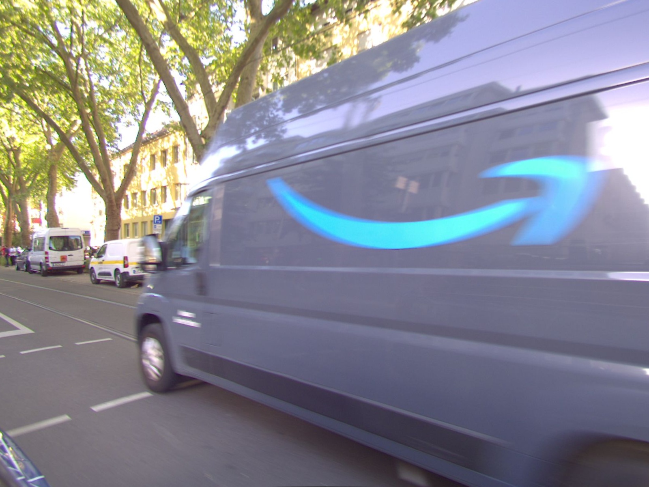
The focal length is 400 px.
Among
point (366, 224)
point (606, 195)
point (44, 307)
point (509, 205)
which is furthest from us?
point (44, 307)

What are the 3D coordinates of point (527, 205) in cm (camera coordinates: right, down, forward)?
(80, -14, 159)

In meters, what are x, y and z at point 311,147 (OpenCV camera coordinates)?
(-0.08, -0.59, 2.57)

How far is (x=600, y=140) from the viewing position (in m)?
1.42

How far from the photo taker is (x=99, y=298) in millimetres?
12591

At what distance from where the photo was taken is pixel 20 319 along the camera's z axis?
8.54 meters

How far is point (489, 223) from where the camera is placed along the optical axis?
1.70m

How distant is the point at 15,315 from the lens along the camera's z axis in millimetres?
9158

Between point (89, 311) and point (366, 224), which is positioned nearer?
point (366, 224)

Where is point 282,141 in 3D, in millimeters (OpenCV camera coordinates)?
(-293, -698, 2834)

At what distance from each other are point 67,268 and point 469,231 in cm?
2506

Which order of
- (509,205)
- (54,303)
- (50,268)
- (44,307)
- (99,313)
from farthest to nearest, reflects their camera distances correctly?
(50,268) → (54,303) → (44,307) → (99,313) → (509,205)

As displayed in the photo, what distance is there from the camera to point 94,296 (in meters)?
13.0

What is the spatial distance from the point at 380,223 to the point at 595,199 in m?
0.97

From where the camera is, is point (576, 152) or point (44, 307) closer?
point (576, 152)

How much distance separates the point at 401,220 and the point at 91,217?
66.2m

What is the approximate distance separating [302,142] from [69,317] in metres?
8.75

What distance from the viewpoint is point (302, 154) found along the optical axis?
8.64 ft

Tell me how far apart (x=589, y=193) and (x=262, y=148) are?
2.16 meters

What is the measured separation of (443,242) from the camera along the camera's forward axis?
74.4 inches

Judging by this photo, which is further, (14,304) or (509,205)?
(14,304)

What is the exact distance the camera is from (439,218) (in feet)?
6.23

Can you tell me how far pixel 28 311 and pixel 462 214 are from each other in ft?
37.8
